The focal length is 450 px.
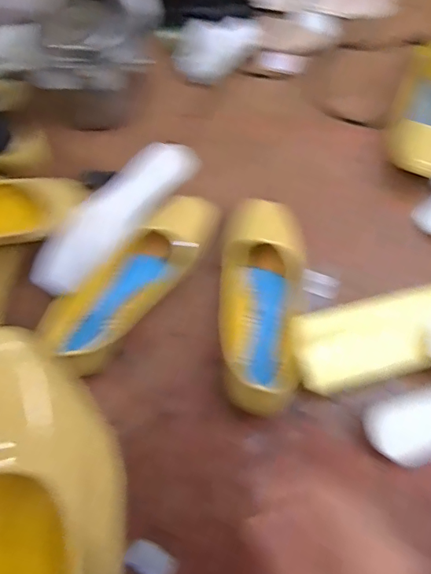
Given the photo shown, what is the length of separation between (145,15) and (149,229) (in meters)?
0.319

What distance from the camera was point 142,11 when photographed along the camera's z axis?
59.2 centimetres

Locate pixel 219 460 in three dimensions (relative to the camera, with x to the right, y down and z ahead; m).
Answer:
(0.006, 0.171, 0.468)

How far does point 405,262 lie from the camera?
1.779ft

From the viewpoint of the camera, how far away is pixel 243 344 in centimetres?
48.4

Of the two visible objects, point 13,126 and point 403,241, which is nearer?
point 403,241

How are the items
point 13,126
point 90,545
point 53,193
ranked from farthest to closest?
point 13,126 → point 53,193 → point 90,545

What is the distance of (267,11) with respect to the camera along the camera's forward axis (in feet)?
2.367

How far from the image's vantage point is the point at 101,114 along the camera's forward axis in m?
0.634

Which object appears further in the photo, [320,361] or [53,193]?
[53,193]

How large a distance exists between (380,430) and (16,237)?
16.17 inches

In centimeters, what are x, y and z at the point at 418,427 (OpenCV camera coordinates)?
(20.6, 14.1, 45.7)

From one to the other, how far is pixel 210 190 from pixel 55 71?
0.782 feet

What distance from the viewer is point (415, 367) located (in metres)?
0.466

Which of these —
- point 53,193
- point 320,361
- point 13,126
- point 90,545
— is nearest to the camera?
point 90,545

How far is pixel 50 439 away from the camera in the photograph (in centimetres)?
26.1

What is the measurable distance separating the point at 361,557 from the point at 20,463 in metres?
0.192

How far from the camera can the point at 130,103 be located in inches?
25.30

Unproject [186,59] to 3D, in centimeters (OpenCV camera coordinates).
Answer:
(-4.2, -33.8, 64.5)

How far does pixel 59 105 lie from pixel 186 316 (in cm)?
34.8

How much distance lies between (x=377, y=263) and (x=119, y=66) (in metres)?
0.408

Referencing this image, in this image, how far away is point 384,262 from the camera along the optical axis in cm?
54.9

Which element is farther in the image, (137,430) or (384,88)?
(384,88)
